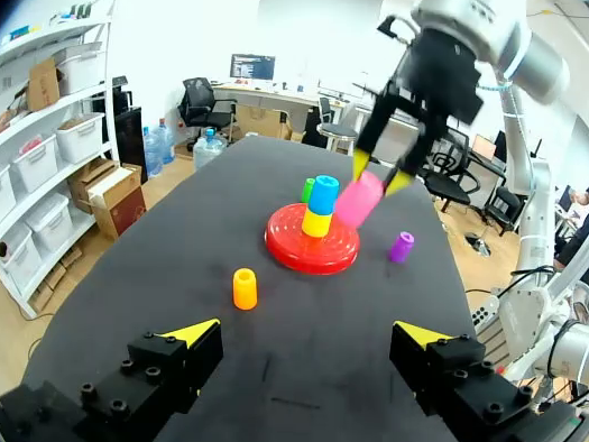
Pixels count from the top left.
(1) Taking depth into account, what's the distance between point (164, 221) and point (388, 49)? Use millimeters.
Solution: roughly 2909 mm
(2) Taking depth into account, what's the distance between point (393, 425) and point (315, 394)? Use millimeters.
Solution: roughly 104 mm
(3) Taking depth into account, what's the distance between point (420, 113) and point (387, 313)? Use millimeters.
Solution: roughly 281 mm
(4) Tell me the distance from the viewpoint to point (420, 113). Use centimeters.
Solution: roughly 18.1 cm
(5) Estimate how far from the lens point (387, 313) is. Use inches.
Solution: roughly 12.6 in
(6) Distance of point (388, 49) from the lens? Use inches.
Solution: roughly 81.5 in
